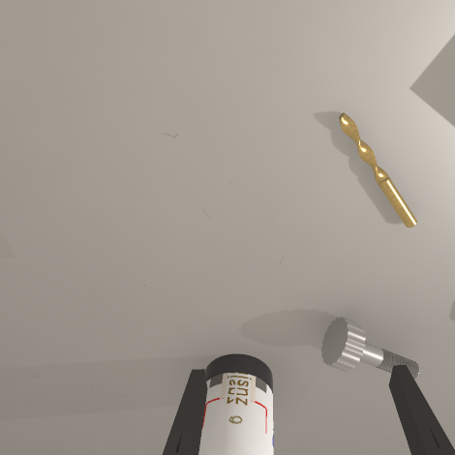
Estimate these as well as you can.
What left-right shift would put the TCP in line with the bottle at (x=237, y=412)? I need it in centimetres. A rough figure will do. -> 3 centimetres left.
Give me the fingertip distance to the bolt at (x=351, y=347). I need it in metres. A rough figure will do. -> 0.09 metres.
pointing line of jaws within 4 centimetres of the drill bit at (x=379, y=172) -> No.
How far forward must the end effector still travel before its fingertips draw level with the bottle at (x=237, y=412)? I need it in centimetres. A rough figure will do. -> 4 centimetres.
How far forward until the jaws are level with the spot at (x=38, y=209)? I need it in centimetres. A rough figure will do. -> 9 centimetres.
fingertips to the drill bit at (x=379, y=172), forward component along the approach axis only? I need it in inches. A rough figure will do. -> 3 inches.
